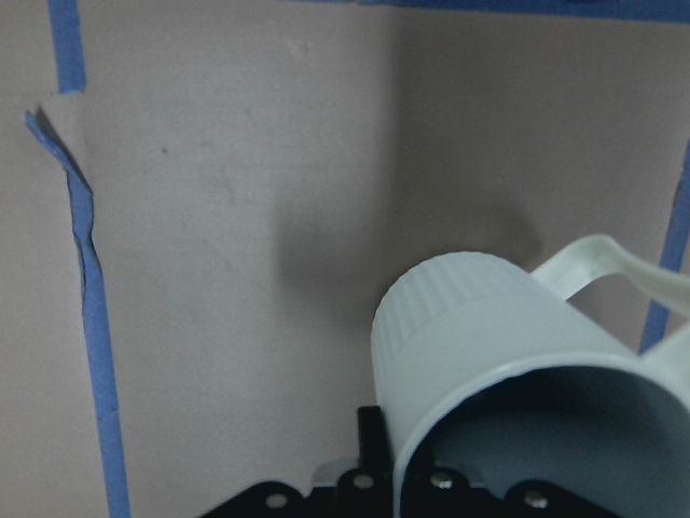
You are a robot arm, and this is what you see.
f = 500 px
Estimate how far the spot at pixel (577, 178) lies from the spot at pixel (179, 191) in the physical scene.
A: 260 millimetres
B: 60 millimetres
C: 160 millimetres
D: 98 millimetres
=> C
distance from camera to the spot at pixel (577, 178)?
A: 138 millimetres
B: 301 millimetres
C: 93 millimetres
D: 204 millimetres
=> D
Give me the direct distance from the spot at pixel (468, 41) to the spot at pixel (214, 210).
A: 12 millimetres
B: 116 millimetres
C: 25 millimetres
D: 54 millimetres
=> B
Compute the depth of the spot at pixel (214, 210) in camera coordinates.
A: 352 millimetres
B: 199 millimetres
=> B
